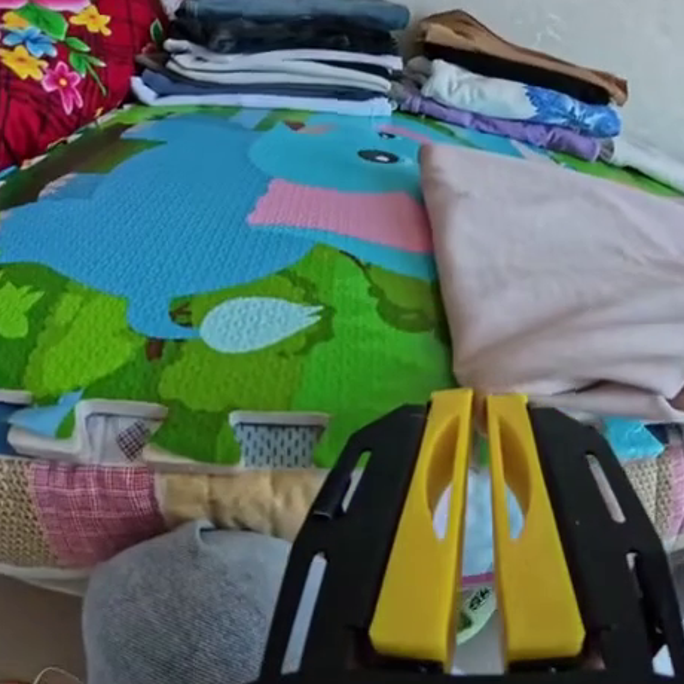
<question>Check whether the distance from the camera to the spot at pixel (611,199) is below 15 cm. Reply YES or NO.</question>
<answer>NO</answer>
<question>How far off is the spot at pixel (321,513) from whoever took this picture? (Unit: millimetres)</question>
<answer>Roughly 83 mm.</answer>
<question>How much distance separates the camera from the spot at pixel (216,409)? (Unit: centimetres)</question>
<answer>Around 18.7 cm.</answer>
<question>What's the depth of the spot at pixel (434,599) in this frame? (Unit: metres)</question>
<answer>The spot at pixel (434,599) sits about 0.061 m away.</answer>
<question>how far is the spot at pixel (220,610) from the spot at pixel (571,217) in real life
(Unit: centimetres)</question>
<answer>roughly 37.2 cm</answer>
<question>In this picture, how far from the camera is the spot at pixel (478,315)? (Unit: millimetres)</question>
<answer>Its depth is about 222 mm.</answer>
